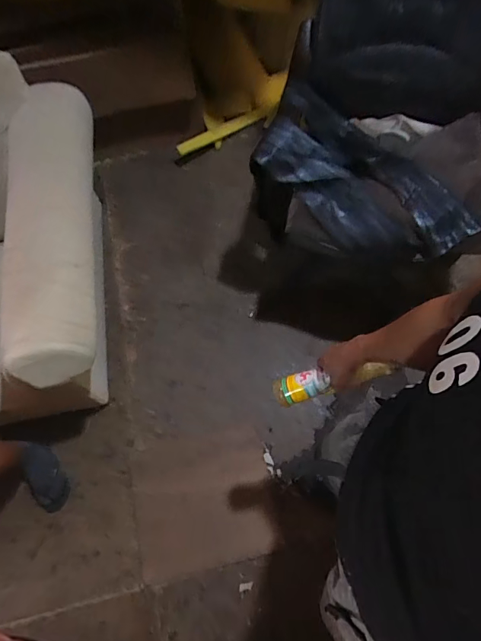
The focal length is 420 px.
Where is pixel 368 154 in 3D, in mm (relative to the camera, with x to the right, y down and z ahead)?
(367, -473, 1213)

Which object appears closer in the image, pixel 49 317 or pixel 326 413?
pixel 49 317

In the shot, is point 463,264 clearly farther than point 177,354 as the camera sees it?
No

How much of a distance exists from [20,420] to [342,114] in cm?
144.1

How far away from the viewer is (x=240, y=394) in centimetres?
153.8

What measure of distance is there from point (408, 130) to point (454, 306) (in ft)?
3.364

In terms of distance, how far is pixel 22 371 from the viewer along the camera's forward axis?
3.465ft

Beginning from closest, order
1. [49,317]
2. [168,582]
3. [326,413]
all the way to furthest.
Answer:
1. [49,317]
2. [168,582]
3. [326,413]

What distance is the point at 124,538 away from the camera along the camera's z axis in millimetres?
1307

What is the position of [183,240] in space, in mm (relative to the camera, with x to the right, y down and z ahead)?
(-252, -352, 1860)

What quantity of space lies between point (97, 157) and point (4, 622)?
1.961 meters

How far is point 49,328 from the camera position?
0.994m

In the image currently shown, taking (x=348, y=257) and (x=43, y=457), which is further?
(x=43, y=457)

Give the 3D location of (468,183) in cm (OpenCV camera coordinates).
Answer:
(61.1, -36.6, 113.7)

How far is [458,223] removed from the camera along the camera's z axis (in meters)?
1.108

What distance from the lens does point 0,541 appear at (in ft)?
4.373

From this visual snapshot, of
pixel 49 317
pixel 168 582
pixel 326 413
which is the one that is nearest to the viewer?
pixel 49 317

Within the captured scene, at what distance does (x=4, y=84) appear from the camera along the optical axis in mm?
1304

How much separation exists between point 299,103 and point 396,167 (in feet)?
1.056

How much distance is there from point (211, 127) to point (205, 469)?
156.2cm

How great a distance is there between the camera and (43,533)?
1.346 meters

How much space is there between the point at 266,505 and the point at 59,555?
0.665m

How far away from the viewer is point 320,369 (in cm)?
82.8
